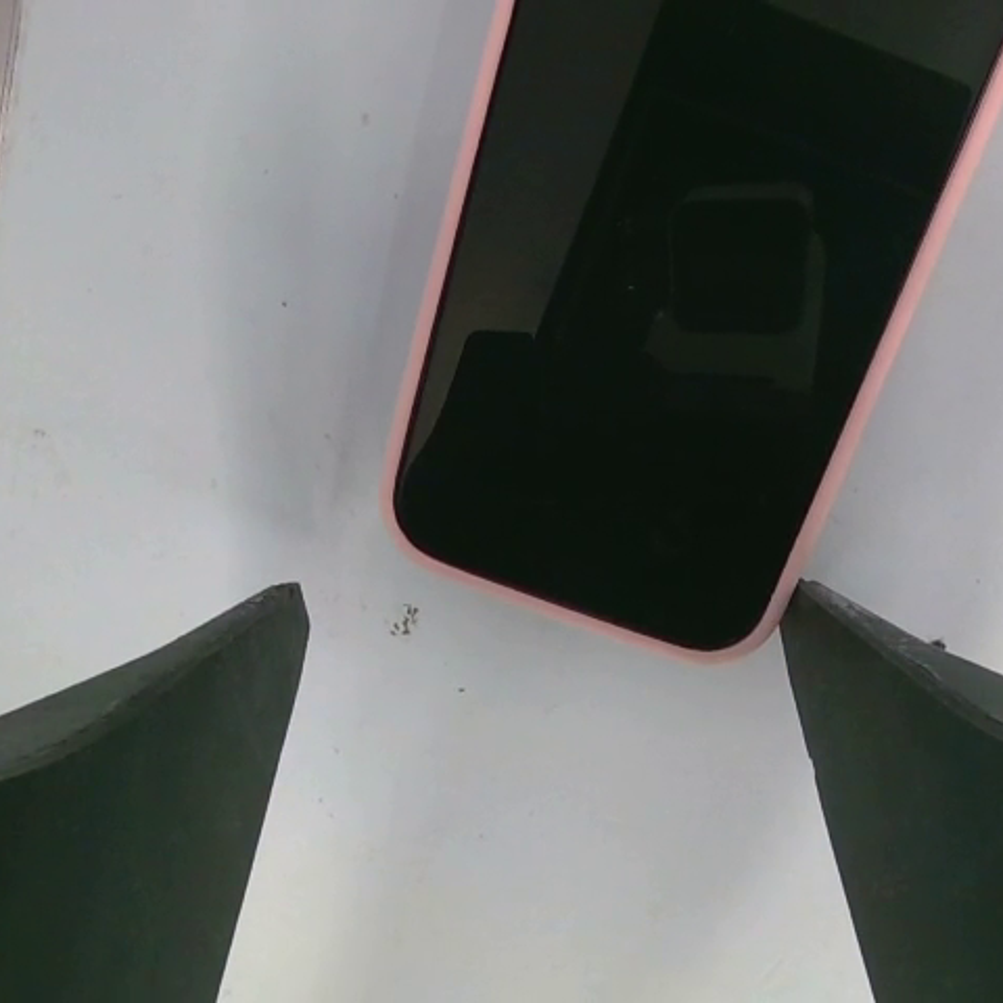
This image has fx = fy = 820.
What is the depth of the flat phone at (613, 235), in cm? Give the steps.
Actual span ≈ 7.7 cm
Edge pixels: (453, 174), (896, 344)
Span in the image = √((896 - 453)² + (344 - 174)²) = 474 px
Depth = focal length × actual span / span in the image = 820 × 7.7 / 474 = 13.3 cm
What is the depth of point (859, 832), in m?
0.117
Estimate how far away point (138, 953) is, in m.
0.093
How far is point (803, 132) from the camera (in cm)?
12.3
